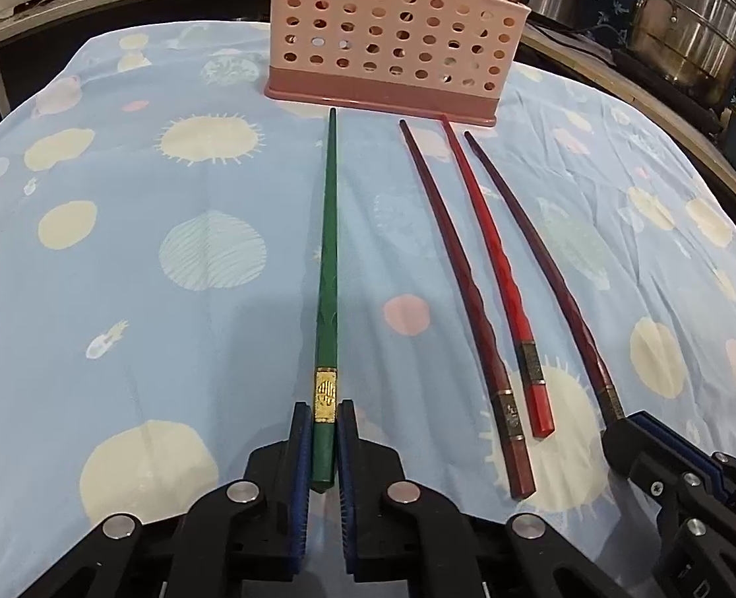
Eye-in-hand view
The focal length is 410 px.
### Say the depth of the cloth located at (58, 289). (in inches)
5

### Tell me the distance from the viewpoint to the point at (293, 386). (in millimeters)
135

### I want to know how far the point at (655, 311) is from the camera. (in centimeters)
20

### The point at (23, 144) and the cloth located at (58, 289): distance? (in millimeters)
168

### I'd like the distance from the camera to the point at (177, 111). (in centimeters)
24

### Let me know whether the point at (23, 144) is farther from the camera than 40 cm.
No.

